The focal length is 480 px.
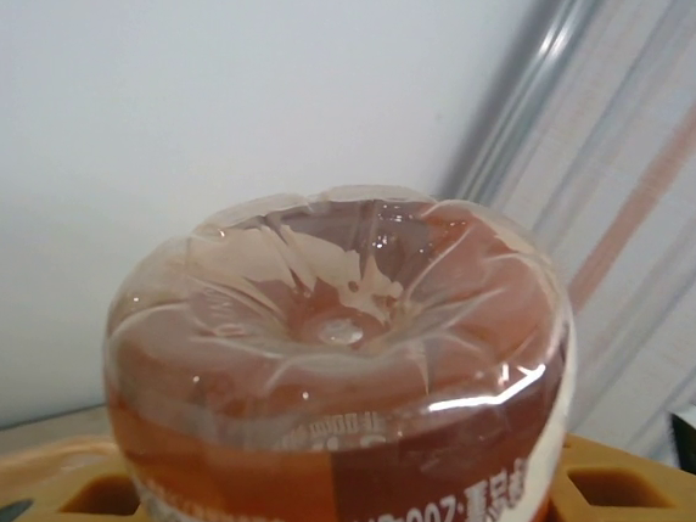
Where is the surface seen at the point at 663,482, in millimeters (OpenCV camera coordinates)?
(43, 30, 63)

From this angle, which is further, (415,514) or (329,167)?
(329,167)

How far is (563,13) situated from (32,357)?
0.936 meters

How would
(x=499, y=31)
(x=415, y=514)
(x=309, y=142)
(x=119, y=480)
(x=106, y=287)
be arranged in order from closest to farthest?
(x=415, y=514) → (x=119, y=480) → (x=106, y=287) → (x=309, y=142) → (x=499, y=31)

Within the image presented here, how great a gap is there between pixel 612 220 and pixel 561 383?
0.786m

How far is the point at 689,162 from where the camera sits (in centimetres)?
66.7

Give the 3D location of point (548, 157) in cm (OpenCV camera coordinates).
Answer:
(34.2, -17.6, 80.2)

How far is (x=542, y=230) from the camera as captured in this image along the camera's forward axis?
0.813m

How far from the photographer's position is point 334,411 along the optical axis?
5.1cm

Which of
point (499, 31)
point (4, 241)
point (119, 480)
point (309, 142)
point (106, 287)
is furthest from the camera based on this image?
point (499, 31)

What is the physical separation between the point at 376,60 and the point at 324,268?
2.160ft

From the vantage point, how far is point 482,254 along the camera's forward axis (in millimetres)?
76

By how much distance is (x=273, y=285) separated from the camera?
0.077 m

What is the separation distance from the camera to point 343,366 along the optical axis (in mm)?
56

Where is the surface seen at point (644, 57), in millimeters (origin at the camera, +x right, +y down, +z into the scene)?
(446, -306, 702)

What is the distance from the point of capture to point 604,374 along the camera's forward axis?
74.5cm

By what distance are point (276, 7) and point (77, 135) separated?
25.9cm

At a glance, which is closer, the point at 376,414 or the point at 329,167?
the point at 376,414

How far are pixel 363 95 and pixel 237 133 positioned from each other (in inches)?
7.90

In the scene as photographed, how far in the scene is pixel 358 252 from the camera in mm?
82

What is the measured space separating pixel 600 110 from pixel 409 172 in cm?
32.1

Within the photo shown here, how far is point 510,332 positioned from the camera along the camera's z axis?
0.061 m

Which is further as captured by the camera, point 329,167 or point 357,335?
point 329,167
